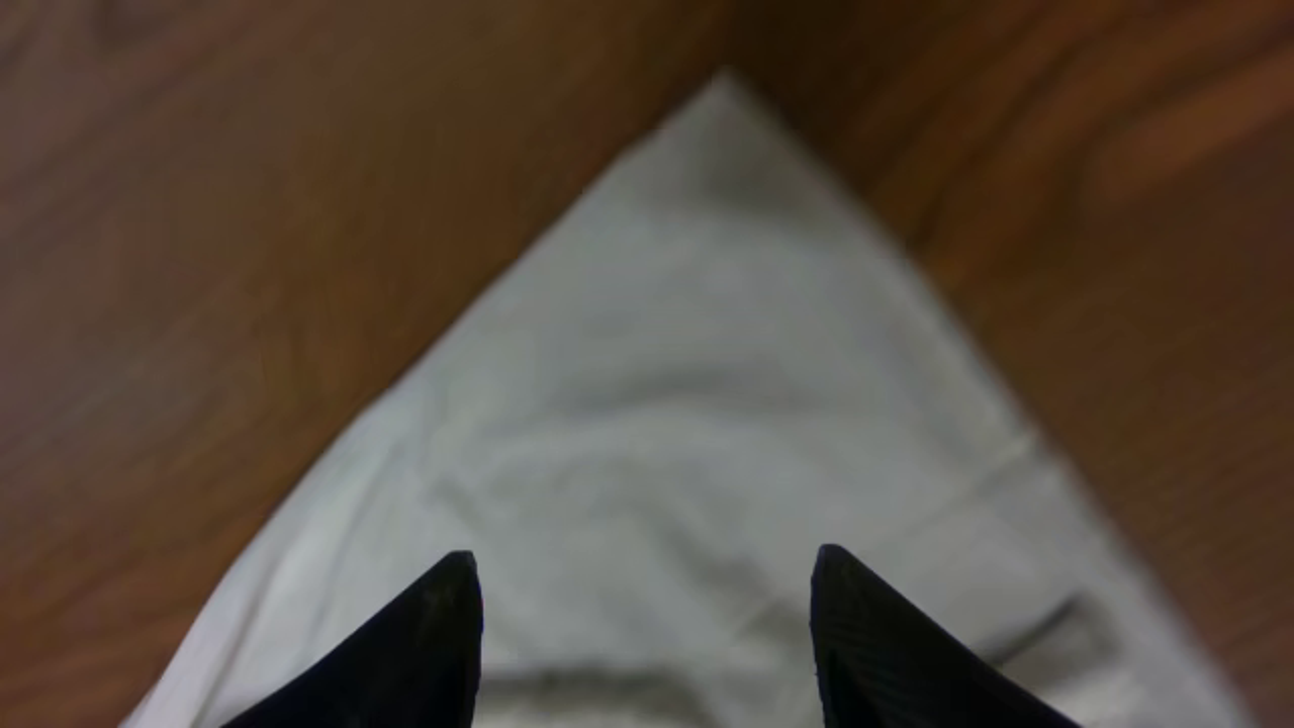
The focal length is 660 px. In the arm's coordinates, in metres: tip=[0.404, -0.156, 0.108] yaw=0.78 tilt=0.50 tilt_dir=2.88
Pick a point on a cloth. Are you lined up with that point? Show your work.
Cloth: at (702, 403)
Spot straight below the gripper: (741, 472)
Offset right in the image ~ -0.011 m
Offset up in the image ~ 0.021 m
Image right, in the arm's axes = (cos(yaw), sin(yaw)) = (cos(0.78), sin(0.78)) = (0.711, 0.703)
Image up, in the arm's axes = (-sin(yaw), cos(yaw)) = (-0.703, 0.711)
Move = offset right * image right + offset up * image up = -0.011 * (0.711, 0.703) + 0.021 * (-0.703, 0.711) = (-0.023, 0.007) m
Goal = tip + move = (0.404, -0.156) + (-0.023, 0.007) = (0.381, -0.149) m
Distance to move = sqrt((-0.023)**2 + 0.007**2) = 0.024 m
Lined up (within 0.02 m)? 0.024 >= 0.02, so no
